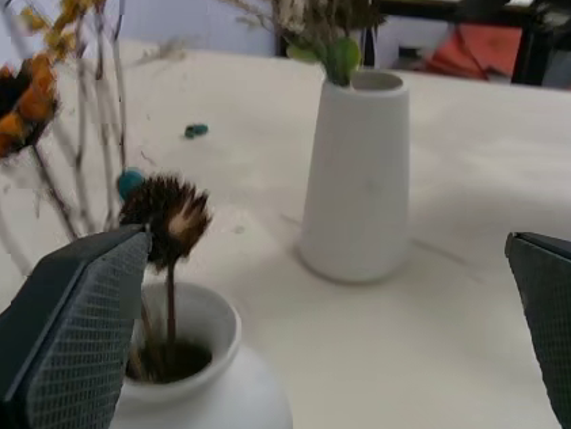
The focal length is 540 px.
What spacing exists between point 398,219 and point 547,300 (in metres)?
0.297

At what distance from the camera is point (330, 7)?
315mm

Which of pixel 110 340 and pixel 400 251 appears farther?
pixel 400 251

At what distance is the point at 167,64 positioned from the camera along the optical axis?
82.0 centimetres

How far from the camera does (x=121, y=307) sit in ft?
0.289

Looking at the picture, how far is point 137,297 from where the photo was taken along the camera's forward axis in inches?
3.89

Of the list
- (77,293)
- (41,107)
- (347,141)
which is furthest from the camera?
(347,141)

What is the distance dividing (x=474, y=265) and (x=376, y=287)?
8.3cm

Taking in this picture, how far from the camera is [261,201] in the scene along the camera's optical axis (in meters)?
0.495

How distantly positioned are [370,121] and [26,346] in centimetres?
30.6

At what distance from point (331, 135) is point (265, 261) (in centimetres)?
11.9

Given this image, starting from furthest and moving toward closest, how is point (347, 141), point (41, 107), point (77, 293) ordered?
point (347, 141) > point (41, 107) > point (77, 293)

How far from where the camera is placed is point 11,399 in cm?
5.8

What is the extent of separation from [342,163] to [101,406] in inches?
11.77

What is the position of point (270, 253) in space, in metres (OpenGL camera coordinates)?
(-0.012, -0.031, -0.431)

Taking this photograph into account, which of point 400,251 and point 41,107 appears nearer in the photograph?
point 41,107

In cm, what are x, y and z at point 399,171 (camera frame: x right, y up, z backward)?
(7.9, 3.0, -36.9)

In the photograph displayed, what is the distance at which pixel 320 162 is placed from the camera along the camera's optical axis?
376 millimetres

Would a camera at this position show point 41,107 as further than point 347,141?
No

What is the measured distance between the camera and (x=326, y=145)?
36.8 centimetres

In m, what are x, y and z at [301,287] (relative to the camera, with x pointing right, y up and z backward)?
(0.012, -0.054, -0.399)

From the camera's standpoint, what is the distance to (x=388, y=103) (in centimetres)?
34.4

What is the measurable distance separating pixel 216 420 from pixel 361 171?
0.753ft
